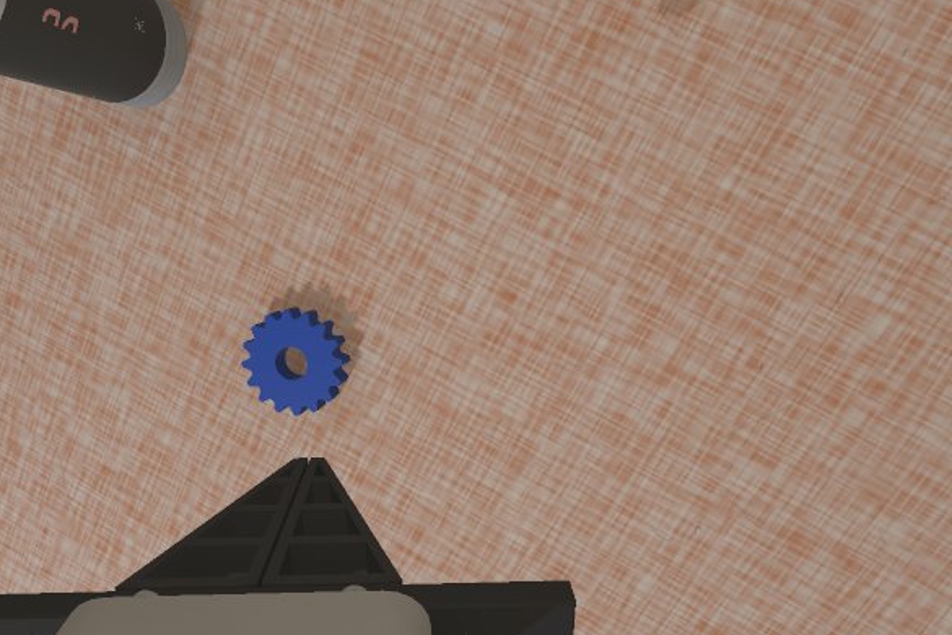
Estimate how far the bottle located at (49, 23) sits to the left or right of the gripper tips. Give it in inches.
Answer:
left 3.4 inches
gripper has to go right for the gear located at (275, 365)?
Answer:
no
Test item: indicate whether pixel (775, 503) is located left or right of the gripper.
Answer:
right
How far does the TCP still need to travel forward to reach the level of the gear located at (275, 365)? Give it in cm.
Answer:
11.4 centimeters
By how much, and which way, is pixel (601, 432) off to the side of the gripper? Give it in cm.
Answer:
right 10.0 centimeters
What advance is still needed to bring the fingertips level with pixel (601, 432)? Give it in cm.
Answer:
9.0 centimeters
